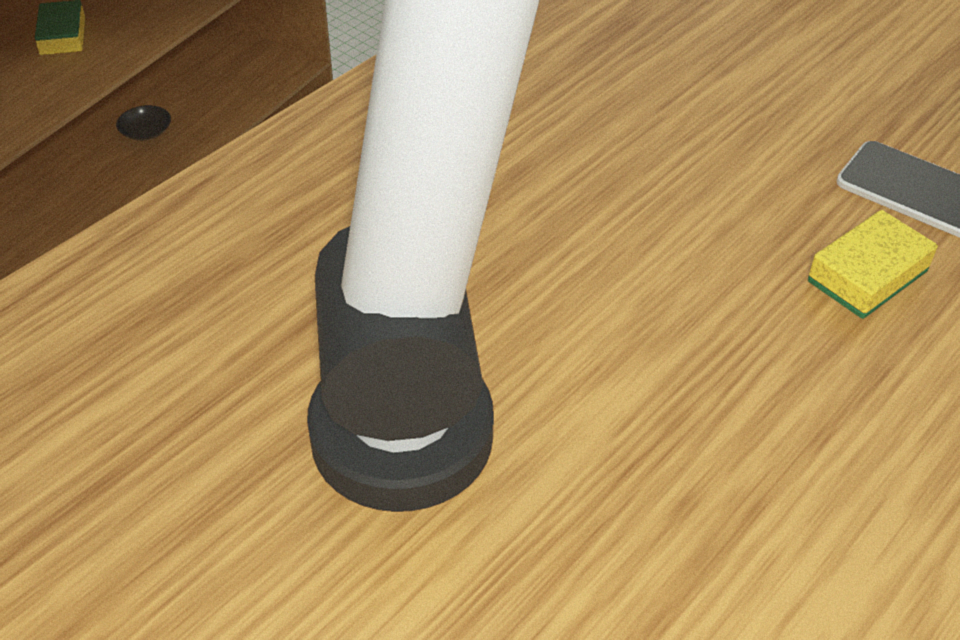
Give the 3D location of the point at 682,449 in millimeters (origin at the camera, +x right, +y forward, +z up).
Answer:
(144, 836, -92)

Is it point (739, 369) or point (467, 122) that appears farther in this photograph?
point (739, 369)

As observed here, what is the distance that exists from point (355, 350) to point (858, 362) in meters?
0.416

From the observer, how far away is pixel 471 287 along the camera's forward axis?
94.5cm

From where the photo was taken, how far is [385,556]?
2.538 ft

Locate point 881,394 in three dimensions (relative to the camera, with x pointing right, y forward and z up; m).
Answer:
(0.298, 0.873, -0.055)

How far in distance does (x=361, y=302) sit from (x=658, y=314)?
12.18 inches

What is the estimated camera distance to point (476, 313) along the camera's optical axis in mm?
926

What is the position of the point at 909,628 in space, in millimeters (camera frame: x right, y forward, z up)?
(270, 741, -194)

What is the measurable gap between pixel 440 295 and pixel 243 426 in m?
0.233

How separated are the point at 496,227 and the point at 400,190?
367mm

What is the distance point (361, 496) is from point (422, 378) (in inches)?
4.72

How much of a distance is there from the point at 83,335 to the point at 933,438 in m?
0.638

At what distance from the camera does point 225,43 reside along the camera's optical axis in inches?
80.50

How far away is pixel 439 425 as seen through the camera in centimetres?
74.8

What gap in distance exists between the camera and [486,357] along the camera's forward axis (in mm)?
894

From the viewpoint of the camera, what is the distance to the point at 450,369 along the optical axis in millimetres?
710

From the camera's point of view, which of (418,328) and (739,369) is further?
(739,369)

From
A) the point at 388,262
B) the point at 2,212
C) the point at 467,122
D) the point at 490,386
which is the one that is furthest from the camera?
the point at 2,212

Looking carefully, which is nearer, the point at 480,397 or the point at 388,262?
the point at 388,262

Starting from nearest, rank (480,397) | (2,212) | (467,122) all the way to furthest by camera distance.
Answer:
(467,122), (480,397), (2,212)

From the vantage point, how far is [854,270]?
36.20 inches

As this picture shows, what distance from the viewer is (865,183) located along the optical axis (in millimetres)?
1026
